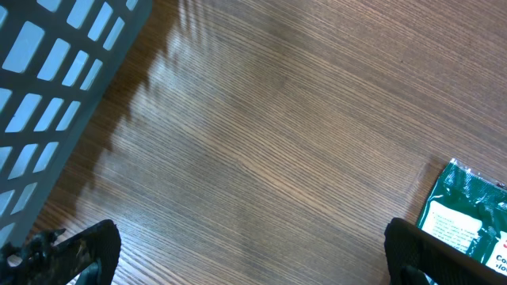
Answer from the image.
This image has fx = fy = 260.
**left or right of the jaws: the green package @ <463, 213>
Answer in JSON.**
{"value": "right"}

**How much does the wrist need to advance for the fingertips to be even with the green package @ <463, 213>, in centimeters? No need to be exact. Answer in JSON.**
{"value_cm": 13}

